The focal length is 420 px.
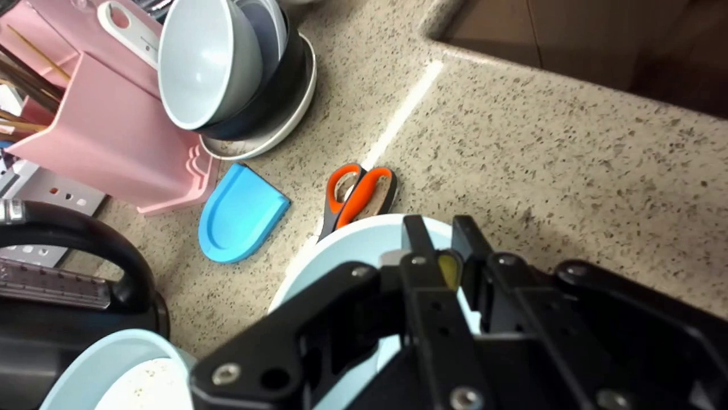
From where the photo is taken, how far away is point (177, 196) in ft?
1.66

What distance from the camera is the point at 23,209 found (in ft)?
1.05

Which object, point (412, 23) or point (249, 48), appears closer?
point (249, 48)

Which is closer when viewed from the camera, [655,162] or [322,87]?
[655,162]

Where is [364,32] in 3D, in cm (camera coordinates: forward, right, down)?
(48.9, -0.2, -20.3)

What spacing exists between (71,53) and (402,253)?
0.49 m

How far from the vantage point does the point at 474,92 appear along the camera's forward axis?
38.2cm

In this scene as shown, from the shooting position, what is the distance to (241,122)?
16.90 inches

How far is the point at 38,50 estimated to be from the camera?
0.46 m

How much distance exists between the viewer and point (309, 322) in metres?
0.10

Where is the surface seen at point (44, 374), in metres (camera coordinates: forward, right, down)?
(0.357, -0.275, 0.144)

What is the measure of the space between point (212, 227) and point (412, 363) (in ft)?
1.42

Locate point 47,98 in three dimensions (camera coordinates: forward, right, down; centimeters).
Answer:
(45.1, -34.5, -11.6)

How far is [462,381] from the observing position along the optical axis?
7.3cm

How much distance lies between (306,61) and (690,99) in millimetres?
1108

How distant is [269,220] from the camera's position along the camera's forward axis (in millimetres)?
431

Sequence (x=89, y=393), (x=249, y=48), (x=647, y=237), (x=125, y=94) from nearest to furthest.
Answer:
(x=647, y=237) → (x=89, y=393) → (x=249, y=48) → (x=125, y=94)

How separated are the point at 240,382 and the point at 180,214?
0.49 meters

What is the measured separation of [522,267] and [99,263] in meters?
0.60

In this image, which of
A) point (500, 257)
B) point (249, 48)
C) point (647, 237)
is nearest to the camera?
point (500, 257)

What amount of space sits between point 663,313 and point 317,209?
344mm

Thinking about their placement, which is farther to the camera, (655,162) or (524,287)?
(655,162)

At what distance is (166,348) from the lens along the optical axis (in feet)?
1.02
